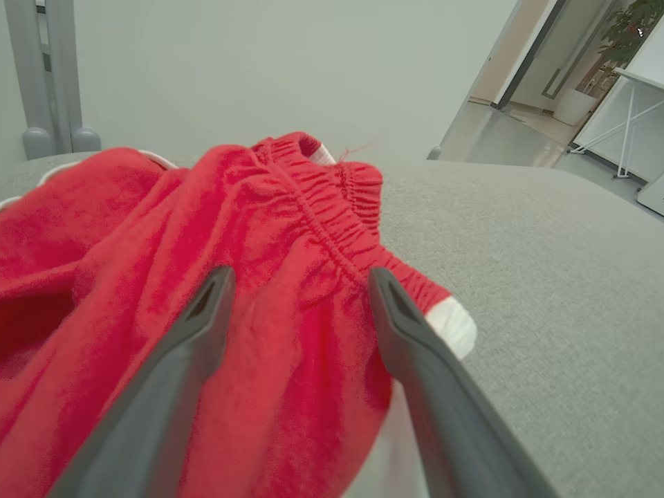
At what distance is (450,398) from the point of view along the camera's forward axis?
7.0 centimetres

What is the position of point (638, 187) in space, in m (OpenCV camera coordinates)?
(2.281, -0.458, 2.734)

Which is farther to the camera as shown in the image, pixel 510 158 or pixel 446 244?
pixel 510 158

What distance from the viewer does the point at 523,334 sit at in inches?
9.57

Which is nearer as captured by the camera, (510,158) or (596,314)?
(596,314)

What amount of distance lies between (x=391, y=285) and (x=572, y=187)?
2.073 ft

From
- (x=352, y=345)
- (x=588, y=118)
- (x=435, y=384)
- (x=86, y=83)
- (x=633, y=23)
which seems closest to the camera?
(x=435, y=384)

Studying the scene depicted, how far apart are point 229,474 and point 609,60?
5.024 meters

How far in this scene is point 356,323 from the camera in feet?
0.364

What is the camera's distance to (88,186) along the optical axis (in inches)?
4.34

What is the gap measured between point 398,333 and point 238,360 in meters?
0.045

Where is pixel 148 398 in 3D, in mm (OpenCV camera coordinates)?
(-35, 29, 61)

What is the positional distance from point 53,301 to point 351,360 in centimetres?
9.7

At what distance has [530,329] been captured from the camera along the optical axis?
0.250m

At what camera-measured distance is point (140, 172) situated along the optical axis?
0.121m

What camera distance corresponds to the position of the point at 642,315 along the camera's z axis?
325 mm

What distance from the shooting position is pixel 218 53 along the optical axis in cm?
54.6
